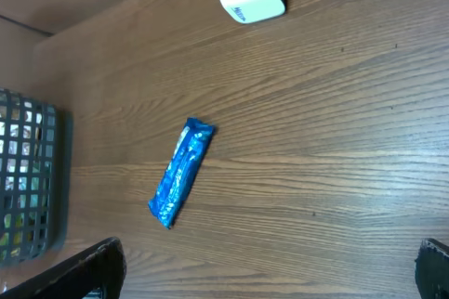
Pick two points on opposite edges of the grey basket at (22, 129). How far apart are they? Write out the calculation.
Physical size ~ 34.1 cm
Edges: (22, 96), (22, 260)
Size in pixels = 260 - 96 = 164 px
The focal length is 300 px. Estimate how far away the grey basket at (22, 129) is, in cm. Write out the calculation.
Depth = focal length * physical size / size in pixels = 300 * 34.1 / 164 = 62.4 cm
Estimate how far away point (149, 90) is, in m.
0.59
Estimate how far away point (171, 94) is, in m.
0.56
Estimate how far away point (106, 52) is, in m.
0.69
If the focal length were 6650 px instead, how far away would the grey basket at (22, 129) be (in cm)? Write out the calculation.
Depth = focal length * physical size / size in pixels = 6650 * 34.1 / 164 = 1382.7 cm
